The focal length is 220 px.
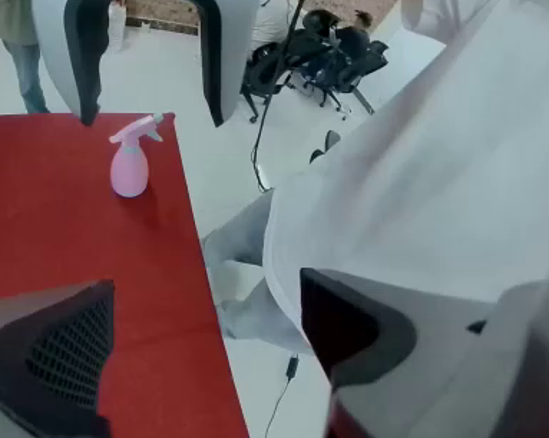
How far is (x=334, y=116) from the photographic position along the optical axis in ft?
9.04

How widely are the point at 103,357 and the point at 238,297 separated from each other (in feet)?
3.98

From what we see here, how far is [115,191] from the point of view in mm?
373

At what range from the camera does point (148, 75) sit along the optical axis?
1376 mm

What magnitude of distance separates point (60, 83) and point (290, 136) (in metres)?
2.12

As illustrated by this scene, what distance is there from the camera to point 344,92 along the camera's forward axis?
104.09 inches

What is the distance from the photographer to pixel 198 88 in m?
1.63

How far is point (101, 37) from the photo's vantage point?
74 mm

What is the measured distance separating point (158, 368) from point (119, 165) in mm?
389

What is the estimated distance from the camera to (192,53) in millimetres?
1777

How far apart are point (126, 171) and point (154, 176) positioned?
108mm

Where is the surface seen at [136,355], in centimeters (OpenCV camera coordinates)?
(-22.3, 26.2, 31.9)

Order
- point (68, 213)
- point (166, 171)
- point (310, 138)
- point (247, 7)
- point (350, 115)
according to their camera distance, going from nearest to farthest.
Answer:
point (247, 7), point (68, 213), point (166, 171), point (310, 138), point (350, 115)

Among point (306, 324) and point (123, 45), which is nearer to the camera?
point (306, 324)

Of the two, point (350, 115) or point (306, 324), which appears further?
point (350, 115)

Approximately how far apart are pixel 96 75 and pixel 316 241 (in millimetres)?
323

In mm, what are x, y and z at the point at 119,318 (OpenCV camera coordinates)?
(-261, 197, 321)

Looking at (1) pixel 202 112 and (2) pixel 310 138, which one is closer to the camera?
(1) pixel 202 112

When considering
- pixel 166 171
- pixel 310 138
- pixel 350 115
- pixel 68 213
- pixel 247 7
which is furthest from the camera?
pixel 350 115

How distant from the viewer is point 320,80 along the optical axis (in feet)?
8.45

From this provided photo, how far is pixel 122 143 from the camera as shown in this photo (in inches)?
11.17

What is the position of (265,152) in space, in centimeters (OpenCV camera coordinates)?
(-5.7, -55.2, 177.1)

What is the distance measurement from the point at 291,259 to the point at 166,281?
239 mm
